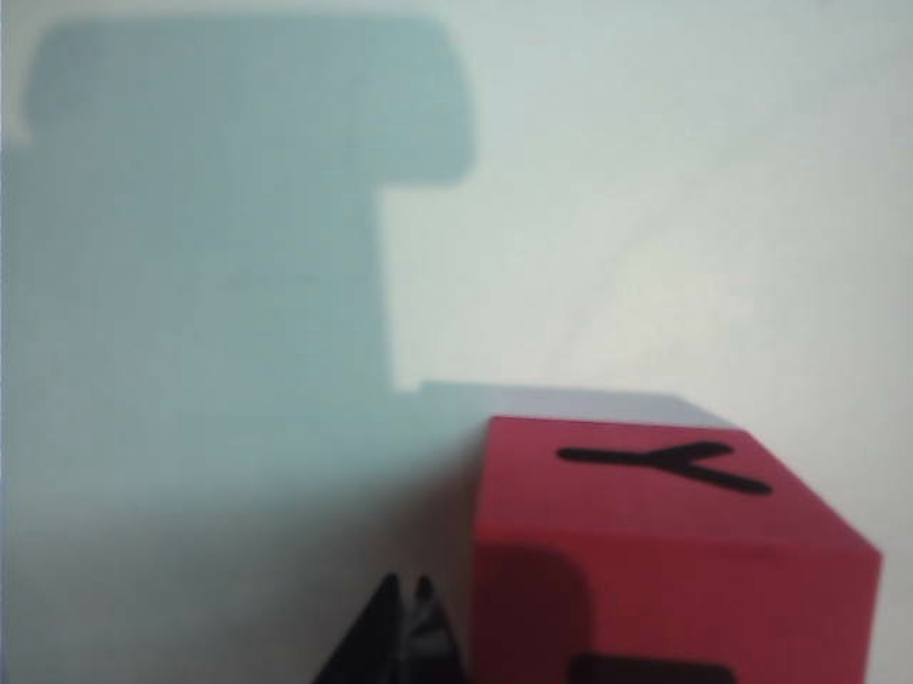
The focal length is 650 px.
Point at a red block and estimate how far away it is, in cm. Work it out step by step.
Location: (651, 555)
Endpoints: (474, 549), (878, 564)
Span in pixels = sqrt((878 - 474)^2 + (564 - 549)^2) = 404 px
Real span ≈ 5.1 cm
Distance from the camera = focal length * real span / span in pixels = 650 * 5.1 / 404 = 8.2 cm
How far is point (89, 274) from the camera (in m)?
0.137
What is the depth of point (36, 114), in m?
0.132
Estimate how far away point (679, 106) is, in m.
0.121
